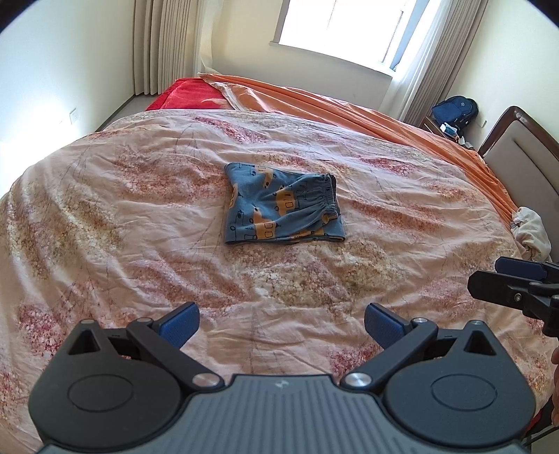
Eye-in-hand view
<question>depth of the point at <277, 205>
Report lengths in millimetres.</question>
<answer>518 mm from the camera.</answer>
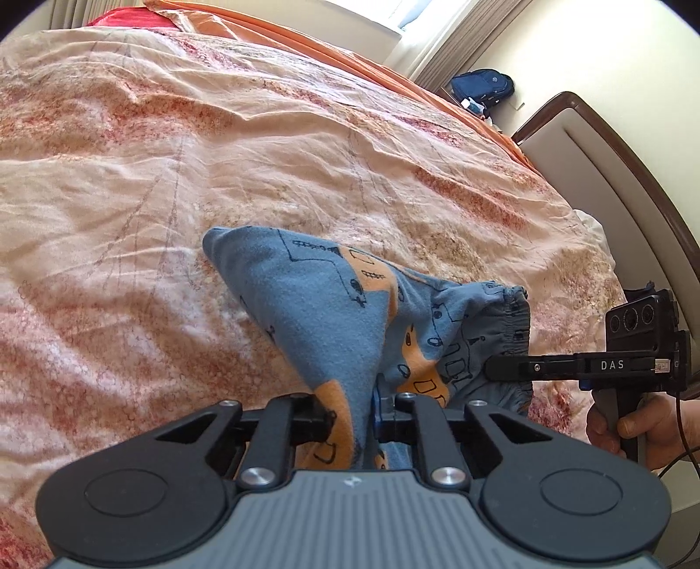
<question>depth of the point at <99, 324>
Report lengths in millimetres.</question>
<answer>134 mm from the camera.</answer>
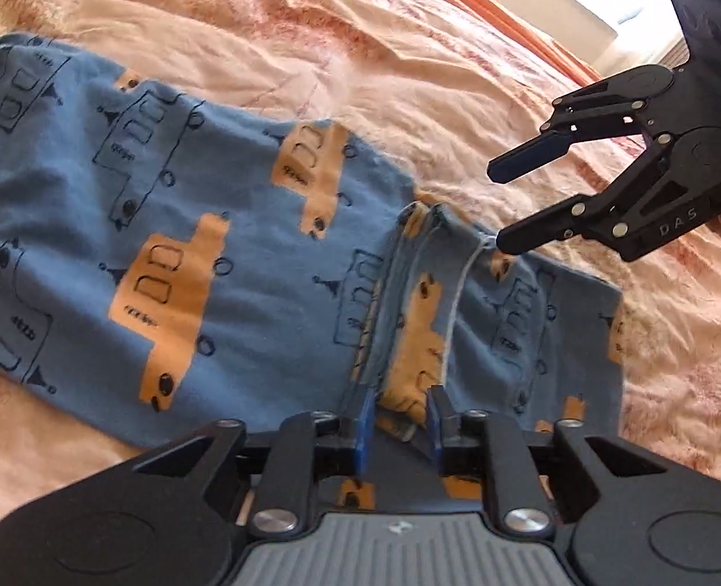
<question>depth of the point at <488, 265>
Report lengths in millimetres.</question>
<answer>245 mm from the camera.</answer>
